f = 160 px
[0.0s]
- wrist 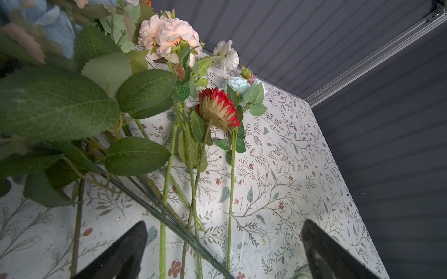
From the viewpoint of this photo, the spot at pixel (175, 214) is 20.7 centimetres away.
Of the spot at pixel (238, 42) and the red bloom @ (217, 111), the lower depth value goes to the red bloom @ (217, 111).
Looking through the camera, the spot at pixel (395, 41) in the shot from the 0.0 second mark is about 54.9 centimetres away.
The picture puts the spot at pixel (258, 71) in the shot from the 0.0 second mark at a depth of 58.1 centimetres.
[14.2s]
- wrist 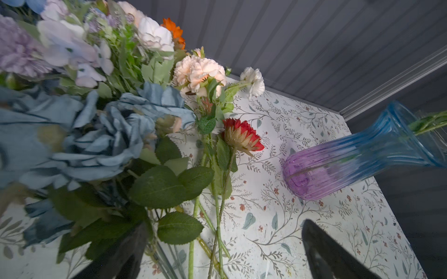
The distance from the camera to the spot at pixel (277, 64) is 48.9 centimetres.
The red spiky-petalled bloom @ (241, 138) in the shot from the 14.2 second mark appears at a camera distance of 29.4 centimetres.
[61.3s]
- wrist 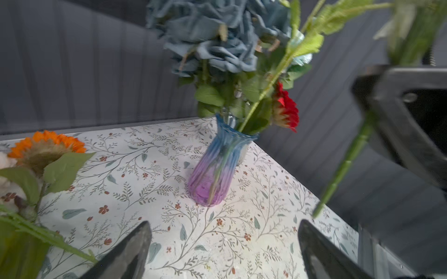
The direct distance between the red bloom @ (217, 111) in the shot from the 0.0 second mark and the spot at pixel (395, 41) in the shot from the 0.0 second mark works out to 72.6 centimetres.
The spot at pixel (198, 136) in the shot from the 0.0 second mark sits 27.1 centimetres from the camera.
